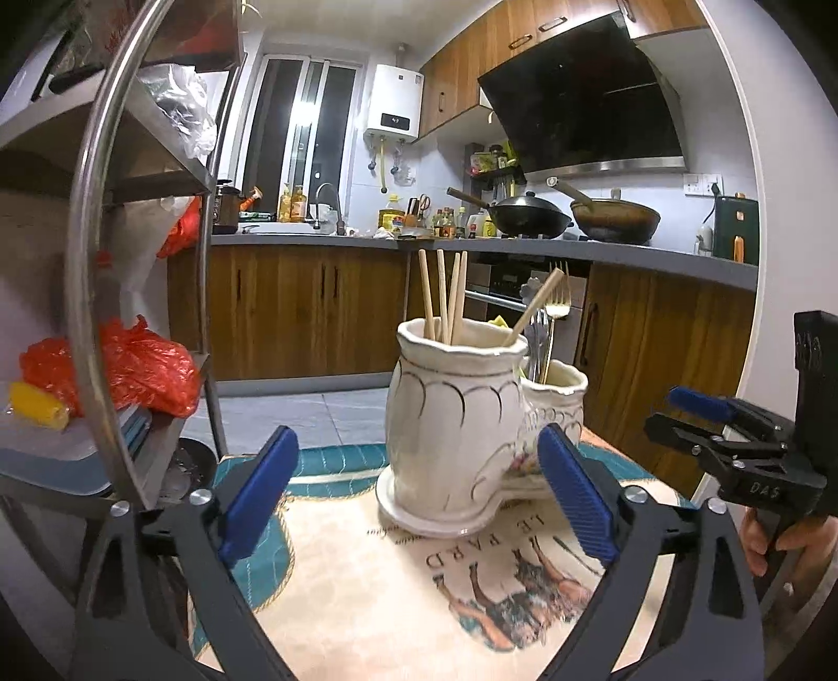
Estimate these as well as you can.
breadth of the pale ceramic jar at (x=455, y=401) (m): 0.086
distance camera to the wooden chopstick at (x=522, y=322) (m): 0.198
